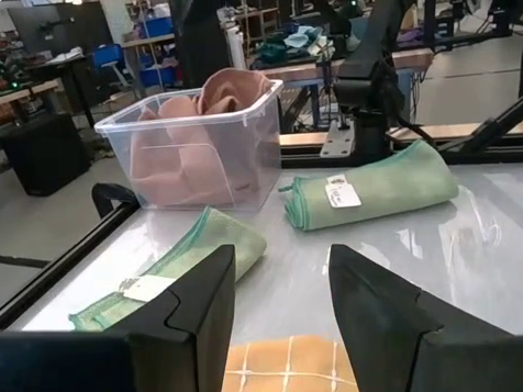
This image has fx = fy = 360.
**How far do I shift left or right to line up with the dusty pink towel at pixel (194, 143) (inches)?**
left 3.7 inches

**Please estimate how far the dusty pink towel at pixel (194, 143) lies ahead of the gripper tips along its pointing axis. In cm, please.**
38.4 centimetres

